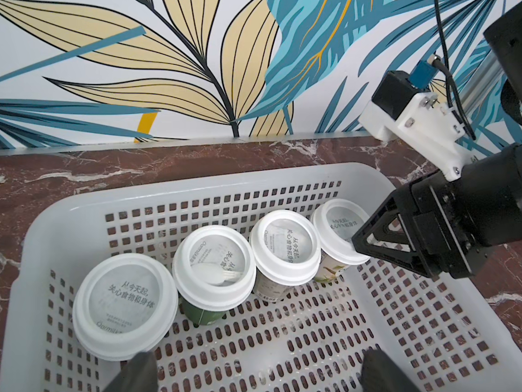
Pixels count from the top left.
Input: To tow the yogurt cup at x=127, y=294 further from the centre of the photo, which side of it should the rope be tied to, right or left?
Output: left
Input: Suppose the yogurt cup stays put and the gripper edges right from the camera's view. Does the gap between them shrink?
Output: no
